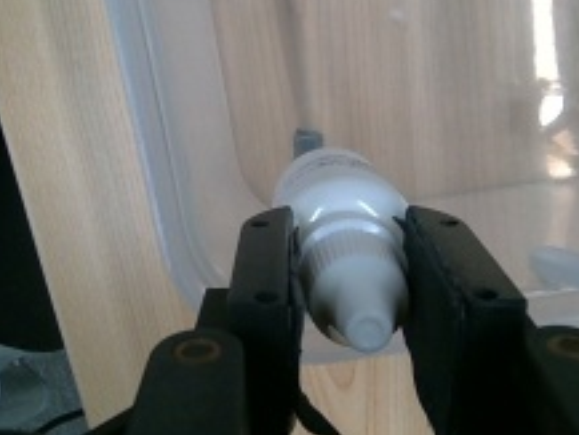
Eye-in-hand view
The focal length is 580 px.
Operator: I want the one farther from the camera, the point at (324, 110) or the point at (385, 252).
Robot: the point at (324, 110)
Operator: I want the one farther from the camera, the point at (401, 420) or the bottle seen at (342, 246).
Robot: the point at (401, 420)
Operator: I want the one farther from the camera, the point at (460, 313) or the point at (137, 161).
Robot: the point at (137, 161)
